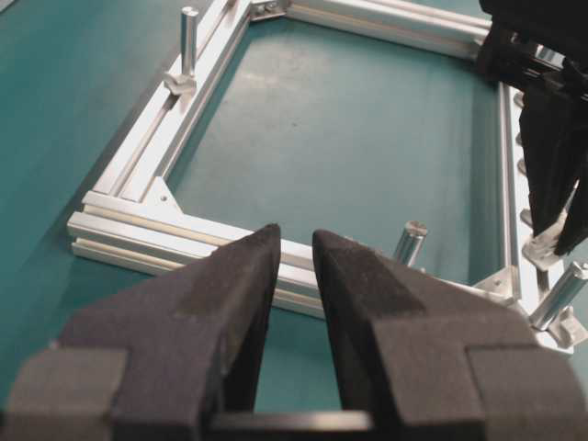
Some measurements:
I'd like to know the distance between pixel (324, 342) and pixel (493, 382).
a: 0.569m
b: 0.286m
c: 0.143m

b: 0.286m

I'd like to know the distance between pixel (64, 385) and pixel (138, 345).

0.010m

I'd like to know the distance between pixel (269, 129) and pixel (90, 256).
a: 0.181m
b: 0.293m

a: 0.181m

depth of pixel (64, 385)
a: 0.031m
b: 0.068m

b: 0.068m

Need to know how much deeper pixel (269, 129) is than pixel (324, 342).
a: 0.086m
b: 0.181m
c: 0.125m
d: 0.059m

c: 0.125m

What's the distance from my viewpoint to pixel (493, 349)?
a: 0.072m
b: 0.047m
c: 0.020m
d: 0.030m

a: 0.072m

